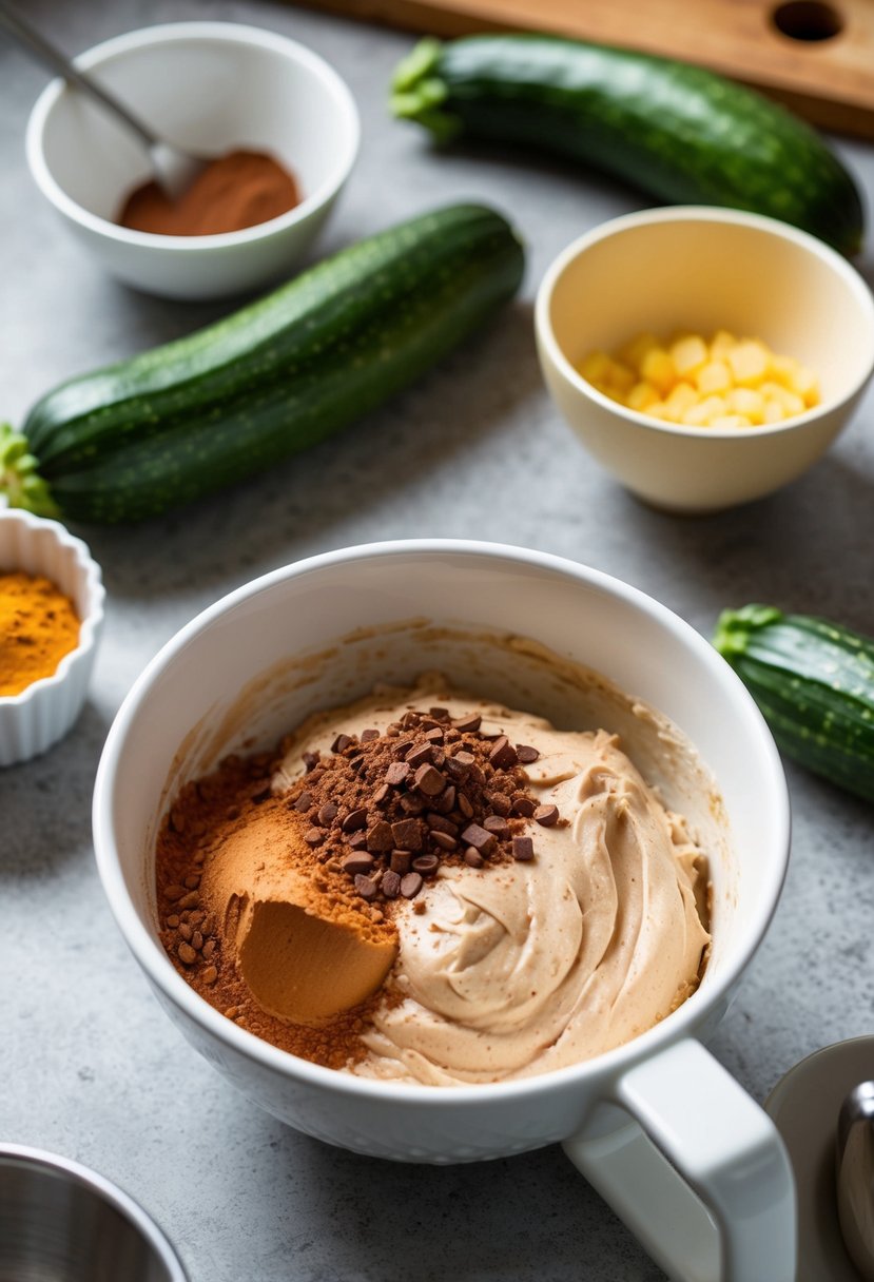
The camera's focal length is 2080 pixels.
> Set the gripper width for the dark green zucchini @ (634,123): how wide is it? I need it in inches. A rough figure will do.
2 inches
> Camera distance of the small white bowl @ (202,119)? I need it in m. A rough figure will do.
0.77 meters
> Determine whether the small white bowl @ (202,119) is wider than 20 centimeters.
no
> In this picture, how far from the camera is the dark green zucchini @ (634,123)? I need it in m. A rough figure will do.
0.75 meters
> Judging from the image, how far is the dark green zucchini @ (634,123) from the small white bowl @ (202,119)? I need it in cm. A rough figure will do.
16 centimeters
